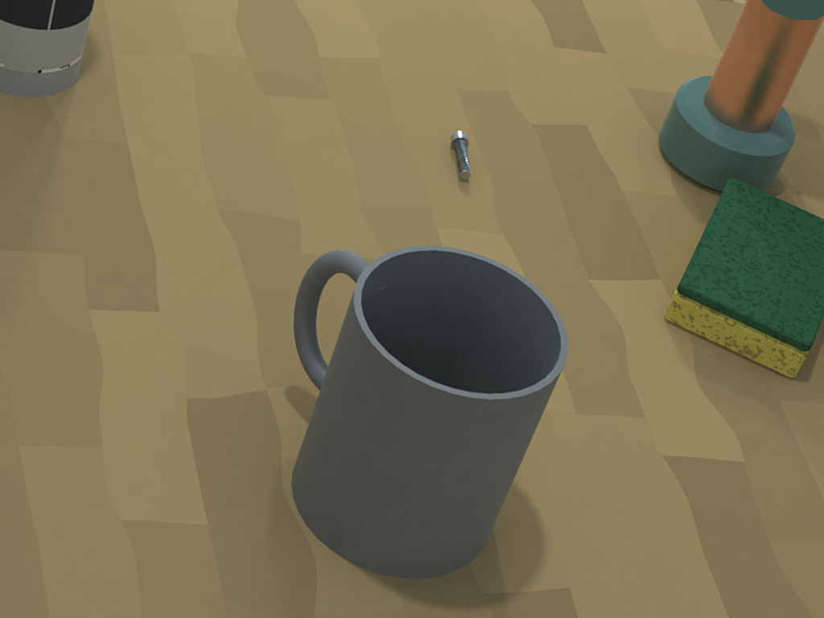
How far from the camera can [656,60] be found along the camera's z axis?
1220mm

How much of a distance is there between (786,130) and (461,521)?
1.284 feet

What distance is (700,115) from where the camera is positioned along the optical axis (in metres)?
1.122

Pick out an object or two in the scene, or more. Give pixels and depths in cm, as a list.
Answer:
- mug [406,434]: 80.7 cm

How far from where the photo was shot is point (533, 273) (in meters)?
1.036

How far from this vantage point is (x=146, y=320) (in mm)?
932

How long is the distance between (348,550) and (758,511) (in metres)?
0.209

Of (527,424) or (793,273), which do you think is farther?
(793,273)

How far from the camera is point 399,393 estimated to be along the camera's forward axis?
31.41 inches

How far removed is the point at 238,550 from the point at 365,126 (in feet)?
1.038

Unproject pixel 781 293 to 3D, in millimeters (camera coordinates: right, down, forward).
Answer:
(186, -8, 1038)

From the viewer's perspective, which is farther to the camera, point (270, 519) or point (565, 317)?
point (565, 317)

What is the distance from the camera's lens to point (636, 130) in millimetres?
1158

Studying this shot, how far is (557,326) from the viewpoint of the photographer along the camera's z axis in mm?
838

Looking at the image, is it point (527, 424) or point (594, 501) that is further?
point (594, 501)

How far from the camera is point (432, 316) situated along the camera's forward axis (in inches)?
34.56

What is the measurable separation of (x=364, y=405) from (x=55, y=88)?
0.312 m

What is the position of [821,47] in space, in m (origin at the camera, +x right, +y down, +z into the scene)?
(0.255, -0.163, 1.286)
